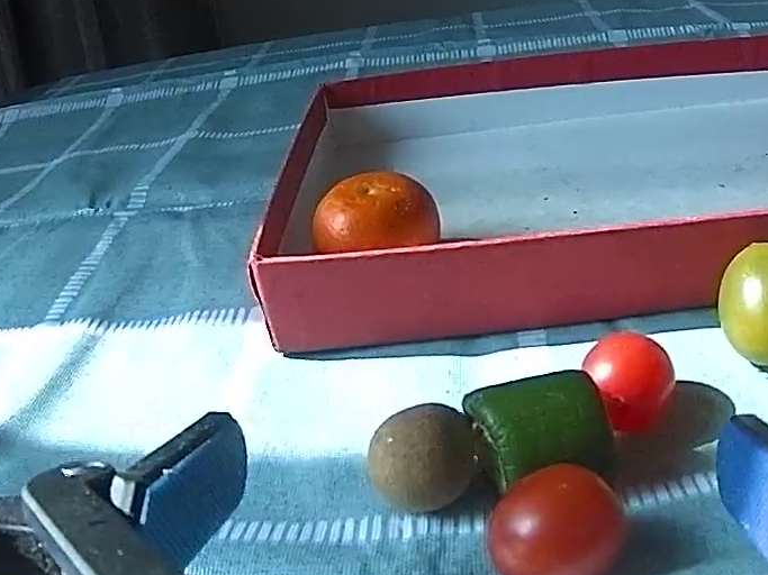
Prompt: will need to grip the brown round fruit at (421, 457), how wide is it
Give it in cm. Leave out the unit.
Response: 2.5

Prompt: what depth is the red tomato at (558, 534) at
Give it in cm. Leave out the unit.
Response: 15.2

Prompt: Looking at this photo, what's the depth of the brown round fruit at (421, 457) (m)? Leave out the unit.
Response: 0.183

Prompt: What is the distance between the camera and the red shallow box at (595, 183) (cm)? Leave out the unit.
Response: 34.8

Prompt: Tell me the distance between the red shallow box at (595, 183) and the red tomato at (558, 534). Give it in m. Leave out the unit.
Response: 0.212

